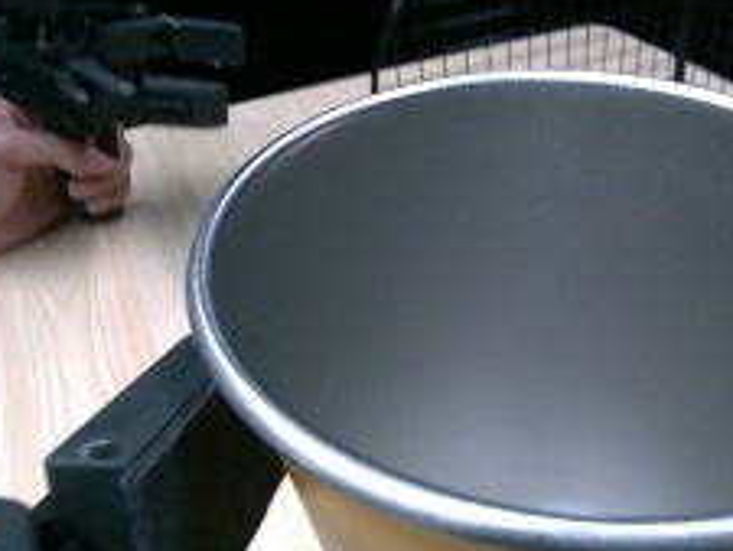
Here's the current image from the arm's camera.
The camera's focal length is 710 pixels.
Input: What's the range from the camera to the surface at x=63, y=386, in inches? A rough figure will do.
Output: 15 in or so.
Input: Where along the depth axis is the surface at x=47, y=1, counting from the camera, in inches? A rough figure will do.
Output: It's 16 in away.
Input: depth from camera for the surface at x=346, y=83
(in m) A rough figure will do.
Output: Its depth is about 0.65 m.
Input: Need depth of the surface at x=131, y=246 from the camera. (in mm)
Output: The depth is 469 mm.
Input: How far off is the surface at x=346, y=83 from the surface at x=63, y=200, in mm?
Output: Looks like 270 mm.
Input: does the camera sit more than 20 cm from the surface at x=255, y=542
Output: yes
